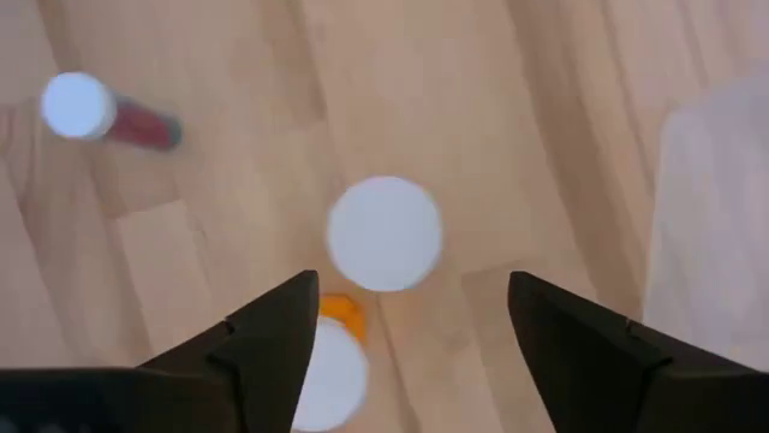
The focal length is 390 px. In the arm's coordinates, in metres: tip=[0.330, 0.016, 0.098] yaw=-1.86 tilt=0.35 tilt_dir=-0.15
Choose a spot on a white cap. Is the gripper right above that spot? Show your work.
White cap: pixel (385, 235)
Spot straight below the gripper: (415, 266)
Gap right in the image ~ -0.012 m
Gap up in the image ~ 0.012 m
Image right, in the arm's axes = (cos(yaw), sin(yaw)) = (cos(-1.86), sin(-1.86)) = (-0.285, -0.958)
Image up, in the arm's axes = (-sin(yaw), cos(yaw)) = (0.958, -0.285)
Move = gap right * image right + gap up * image up = -0.012 * (-0.285, -0.958) + 0.012 * (0.958, -0.285) = (0.015, 0.008) m
Goal = tip + move = (0.330, 0.016) + (0.015, 0.008) = (0.345, 0.024) m
Distance to move = sqrt(0.015**2 + 0.008**2) = 0.017 m
Lined up (within 0.02 m)? 0.017 < 0.02, so yes
